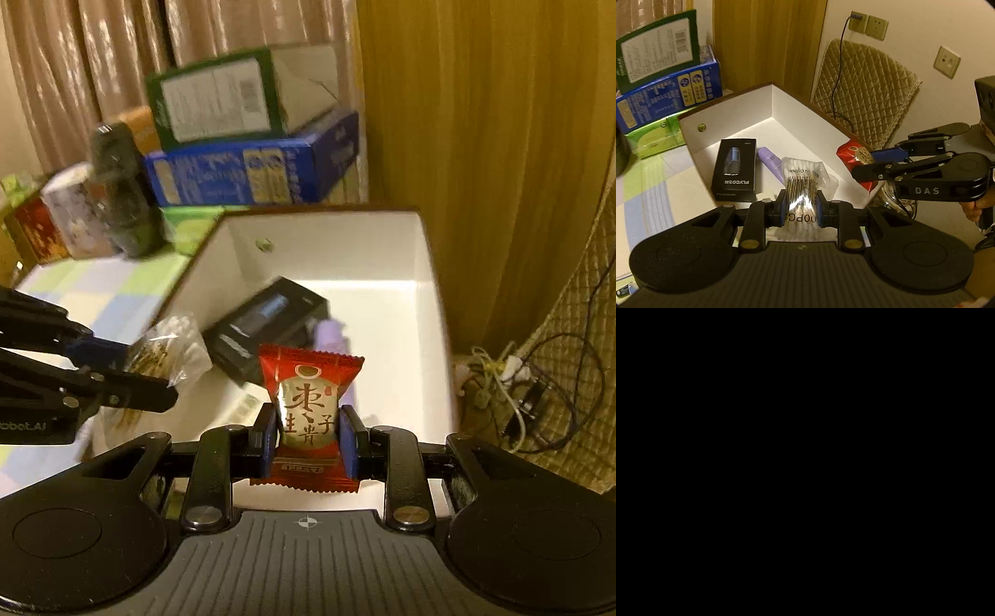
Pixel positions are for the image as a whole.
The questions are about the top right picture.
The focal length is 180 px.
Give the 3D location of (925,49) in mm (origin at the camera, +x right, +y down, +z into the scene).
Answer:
(429, -353, 423)

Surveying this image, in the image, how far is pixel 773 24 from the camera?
532 mm

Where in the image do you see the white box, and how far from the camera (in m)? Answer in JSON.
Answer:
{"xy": [749, 111], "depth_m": 0.421}

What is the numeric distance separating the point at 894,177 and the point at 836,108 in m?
0.659

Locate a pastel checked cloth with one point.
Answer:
[647,185]

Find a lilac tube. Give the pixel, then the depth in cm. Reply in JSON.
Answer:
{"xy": [771, 163], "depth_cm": 36.3}

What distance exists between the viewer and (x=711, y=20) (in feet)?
1.265

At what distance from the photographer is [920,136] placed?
18.5 cm

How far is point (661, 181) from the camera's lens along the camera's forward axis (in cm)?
31.0

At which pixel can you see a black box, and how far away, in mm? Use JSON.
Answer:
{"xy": [734, 166], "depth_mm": 316}

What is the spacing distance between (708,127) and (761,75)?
0.391 meters

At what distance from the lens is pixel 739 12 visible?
1.362 feet

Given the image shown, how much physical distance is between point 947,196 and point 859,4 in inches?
30.00

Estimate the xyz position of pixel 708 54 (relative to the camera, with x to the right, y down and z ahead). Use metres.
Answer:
(-0.234, -0.244, 0.351)

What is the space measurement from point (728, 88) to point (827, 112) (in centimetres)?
45.0

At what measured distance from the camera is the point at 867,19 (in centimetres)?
52.0

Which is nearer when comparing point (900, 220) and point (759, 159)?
point (900, 220)

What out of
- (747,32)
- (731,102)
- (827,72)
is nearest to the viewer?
(731,102)

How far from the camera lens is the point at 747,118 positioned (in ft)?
1.420

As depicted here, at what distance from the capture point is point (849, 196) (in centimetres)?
35.1

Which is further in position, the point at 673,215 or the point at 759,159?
the point at 759,159
